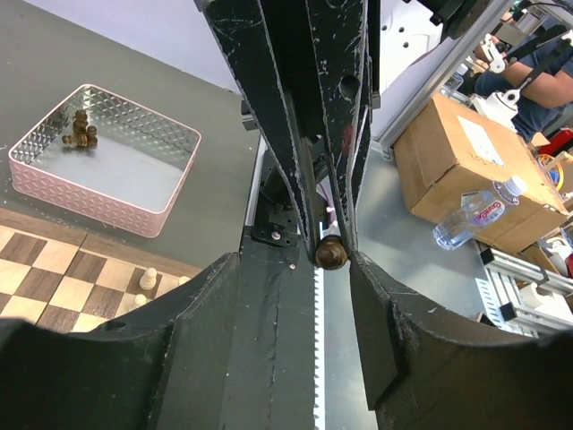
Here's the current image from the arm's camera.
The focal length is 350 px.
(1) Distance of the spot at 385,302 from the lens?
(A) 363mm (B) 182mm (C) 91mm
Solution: C
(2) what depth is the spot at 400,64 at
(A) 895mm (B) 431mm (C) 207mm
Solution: B
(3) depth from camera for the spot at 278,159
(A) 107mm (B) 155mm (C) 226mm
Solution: B
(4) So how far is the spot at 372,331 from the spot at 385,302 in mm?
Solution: 17mm
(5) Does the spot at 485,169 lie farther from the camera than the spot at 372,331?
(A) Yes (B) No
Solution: A
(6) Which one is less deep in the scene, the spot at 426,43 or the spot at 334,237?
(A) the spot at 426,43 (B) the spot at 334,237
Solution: B
